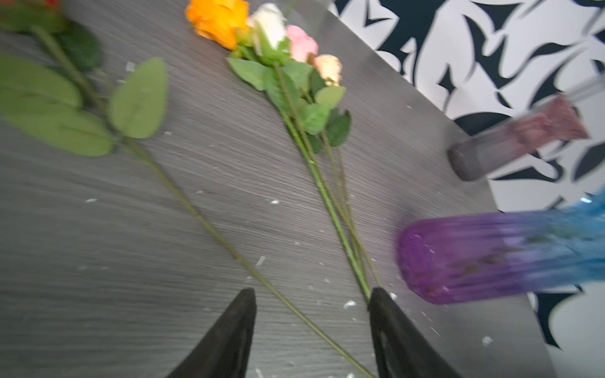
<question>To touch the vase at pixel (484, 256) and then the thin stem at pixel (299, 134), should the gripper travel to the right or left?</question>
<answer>left</answer>
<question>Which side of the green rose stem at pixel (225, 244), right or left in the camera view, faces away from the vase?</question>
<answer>left</answer>
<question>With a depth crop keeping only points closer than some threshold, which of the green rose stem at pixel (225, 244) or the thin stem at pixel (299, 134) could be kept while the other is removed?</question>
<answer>the green rose stem</answer>
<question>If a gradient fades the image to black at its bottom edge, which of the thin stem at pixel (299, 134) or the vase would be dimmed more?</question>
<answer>the vase</answer>
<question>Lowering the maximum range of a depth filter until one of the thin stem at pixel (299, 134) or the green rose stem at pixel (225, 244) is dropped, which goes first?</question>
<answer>the thin stem</answer>
